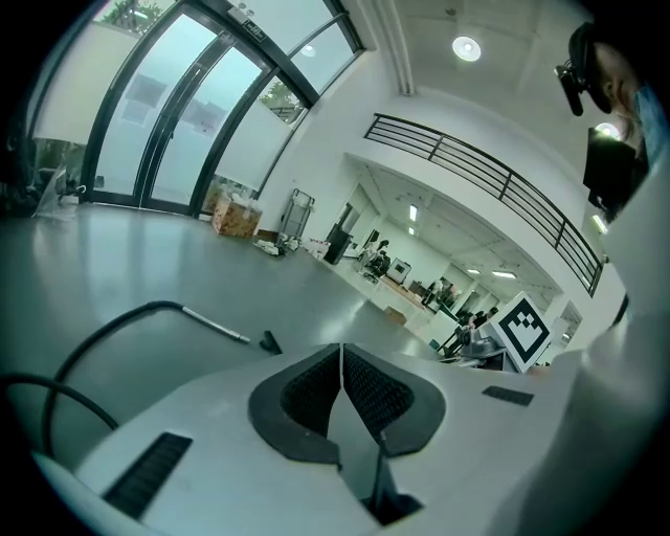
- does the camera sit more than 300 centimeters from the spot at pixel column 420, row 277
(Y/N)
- Y
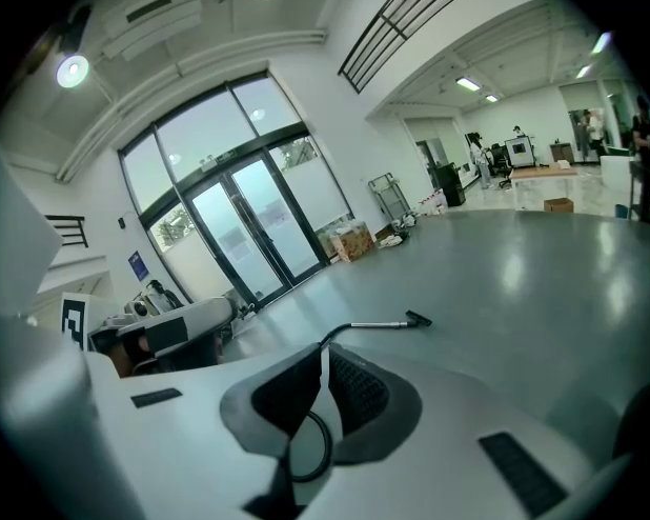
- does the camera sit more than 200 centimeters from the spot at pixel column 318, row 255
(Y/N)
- Y
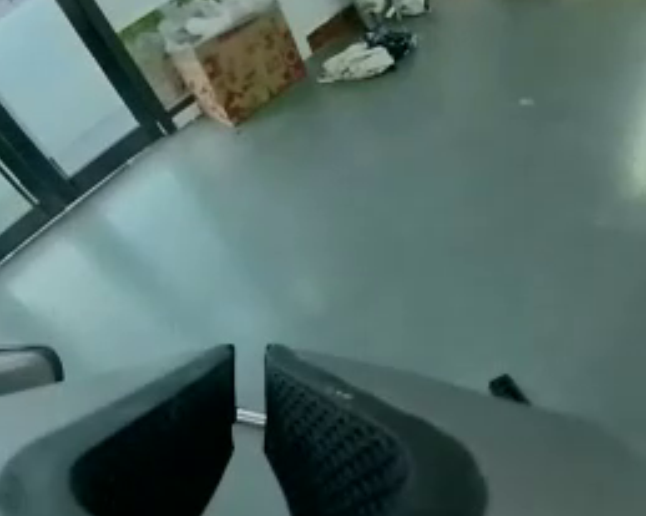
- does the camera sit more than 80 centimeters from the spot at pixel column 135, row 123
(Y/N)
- Y
